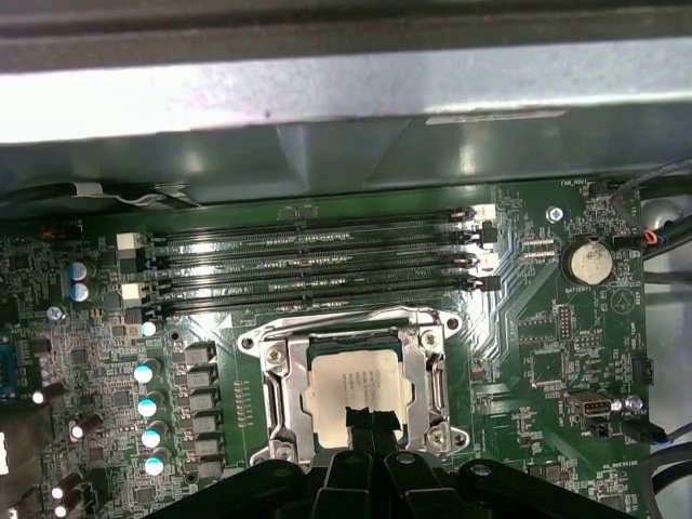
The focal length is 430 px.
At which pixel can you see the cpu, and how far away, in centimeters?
[362,393], 19.2 centimeters

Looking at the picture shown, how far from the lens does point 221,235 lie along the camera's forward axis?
192 mm

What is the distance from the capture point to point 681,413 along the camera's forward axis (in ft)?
0.744

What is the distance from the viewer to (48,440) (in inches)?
7.52

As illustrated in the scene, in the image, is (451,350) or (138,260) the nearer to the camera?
(138,260)

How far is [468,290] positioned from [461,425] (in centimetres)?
6.7

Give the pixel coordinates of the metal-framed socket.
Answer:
(283, 381)

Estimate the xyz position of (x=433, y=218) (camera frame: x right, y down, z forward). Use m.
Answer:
(0.040, -0.021, 0.196)

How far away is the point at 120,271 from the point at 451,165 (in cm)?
13.6

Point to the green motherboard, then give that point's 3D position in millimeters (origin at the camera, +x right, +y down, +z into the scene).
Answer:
(535,358), at (92, 45, 205)

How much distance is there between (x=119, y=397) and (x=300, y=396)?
8.2 cm

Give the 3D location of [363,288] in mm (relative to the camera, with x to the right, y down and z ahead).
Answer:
(8, 11, 197)

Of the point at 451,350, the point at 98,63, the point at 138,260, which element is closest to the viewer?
the point at 98,63

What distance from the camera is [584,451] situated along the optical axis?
0.210m

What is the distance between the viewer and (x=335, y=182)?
0.540 ft

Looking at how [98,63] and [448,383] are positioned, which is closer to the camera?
[98,63]

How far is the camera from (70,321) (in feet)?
0.626

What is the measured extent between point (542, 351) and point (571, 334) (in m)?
0.017

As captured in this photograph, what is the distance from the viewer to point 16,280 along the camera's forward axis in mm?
188

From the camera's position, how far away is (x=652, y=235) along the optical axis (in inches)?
7.21
